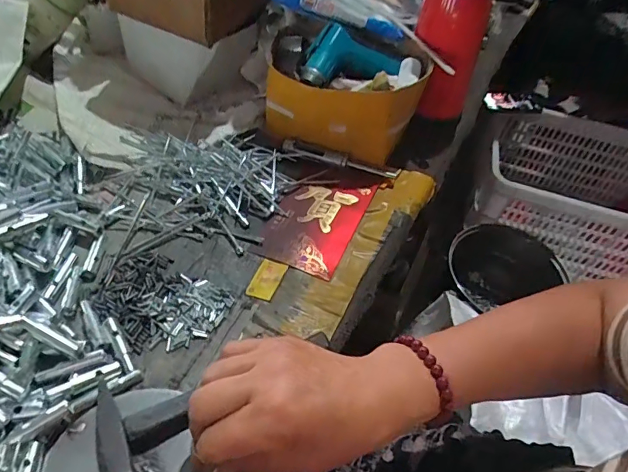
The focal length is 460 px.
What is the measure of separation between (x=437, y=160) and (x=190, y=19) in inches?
13.24

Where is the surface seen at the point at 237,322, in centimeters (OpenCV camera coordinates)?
(-6.5, 7.4, 39.0)

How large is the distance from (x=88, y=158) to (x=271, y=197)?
0.203 m

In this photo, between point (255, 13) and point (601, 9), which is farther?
point (601, 9)

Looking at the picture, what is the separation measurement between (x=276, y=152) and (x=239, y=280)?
182mm

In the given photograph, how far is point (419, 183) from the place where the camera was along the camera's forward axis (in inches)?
20.89

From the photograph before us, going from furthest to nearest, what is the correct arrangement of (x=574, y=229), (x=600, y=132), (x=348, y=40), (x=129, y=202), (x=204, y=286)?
(x=600, y=132) → (x=574, y=229) → (x=348, y=40) → (x=129, y=202) → (x=204, y=286)

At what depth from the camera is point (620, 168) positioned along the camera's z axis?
1391 millimetres

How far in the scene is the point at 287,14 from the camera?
0.584 m

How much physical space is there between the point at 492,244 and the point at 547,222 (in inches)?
5.60

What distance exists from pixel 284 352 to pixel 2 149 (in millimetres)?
406

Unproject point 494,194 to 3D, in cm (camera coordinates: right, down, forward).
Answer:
(43.7, -10.1, 110.9)

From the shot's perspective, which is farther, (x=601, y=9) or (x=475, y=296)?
(x=601, y=9)

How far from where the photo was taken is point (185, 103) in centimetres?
61.8

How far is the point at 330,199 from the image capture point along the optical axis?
19.74 inches

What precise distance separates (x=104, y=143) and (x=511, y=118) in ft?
3.824

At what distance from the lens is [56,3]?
1.887 ft

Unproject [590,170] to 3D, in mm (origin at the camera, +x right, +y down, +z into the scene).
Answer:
(851, -201, 1409)

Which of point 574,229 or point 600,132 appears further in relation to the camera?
point 600,132

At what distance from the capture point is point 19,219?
1.336 feet

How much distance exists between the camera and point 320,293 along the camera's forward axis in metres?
0.413

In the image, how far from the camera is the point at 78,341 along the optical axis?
1.178 ft

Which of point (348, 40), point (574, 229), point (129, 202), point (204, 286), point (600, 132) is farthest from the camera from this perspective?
point (600, 132)
